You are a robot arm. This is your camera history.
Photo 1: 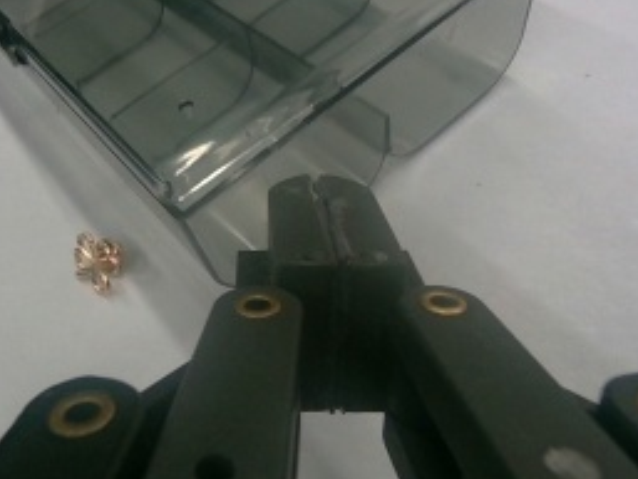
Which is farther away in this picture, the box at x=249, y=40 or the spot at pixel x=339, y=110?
the box at x=249, y=40
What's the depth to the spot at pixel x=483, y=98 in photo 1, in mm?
178 mm
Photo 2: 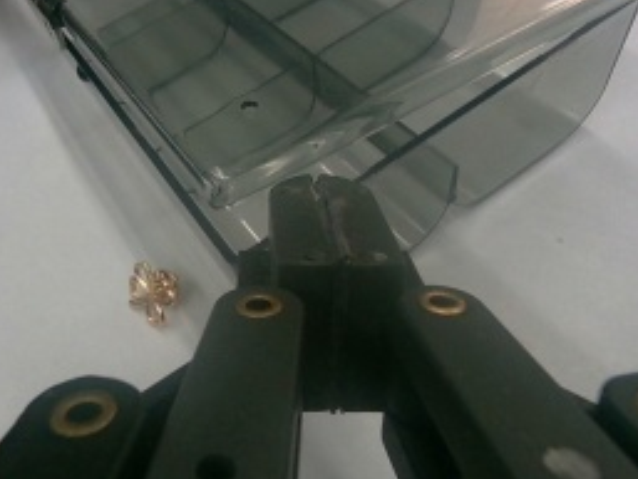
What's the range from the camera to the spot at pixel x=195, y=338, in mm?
146 mm
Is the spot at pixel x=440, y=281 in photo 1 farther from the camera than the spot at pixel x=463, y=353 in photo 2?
yes
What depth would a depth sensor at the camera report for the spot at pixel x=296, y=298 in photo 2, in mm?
76 mm
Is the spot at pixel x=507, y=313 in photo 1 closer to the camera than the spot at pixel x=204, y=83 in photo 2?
yes
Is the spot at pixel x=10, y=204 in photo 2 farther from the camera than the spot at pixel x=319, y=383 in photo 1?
yes
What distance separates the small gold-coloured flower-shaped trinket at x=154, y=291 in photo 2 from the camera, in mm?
149 mm
